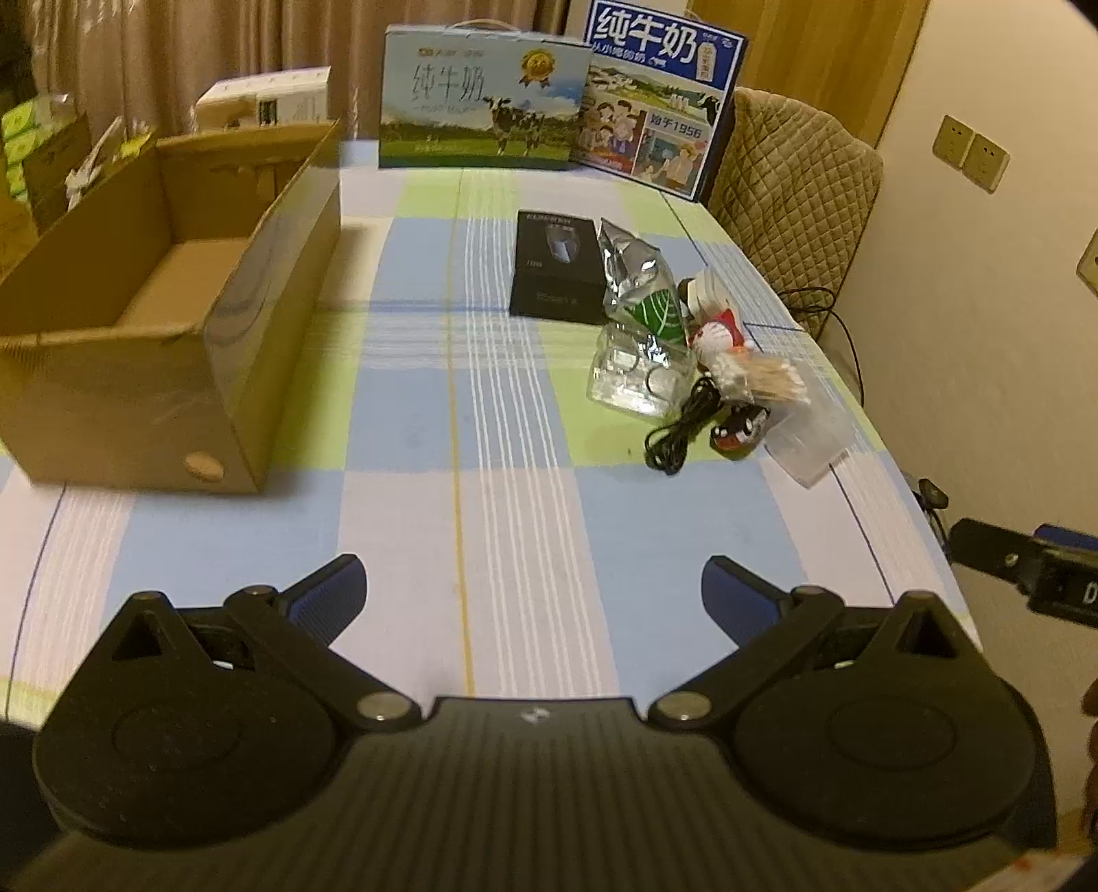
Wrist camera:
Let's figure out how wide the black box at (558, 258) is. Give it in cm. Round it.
approximately 8 cm
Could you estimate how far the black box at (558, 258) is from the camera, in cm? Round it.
approximately 43 cm
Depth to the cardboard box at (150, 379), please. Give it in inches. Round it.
approximately 8 in
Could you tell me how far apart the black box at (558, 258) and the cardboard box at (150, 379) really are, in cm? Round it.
approximately 34 cm
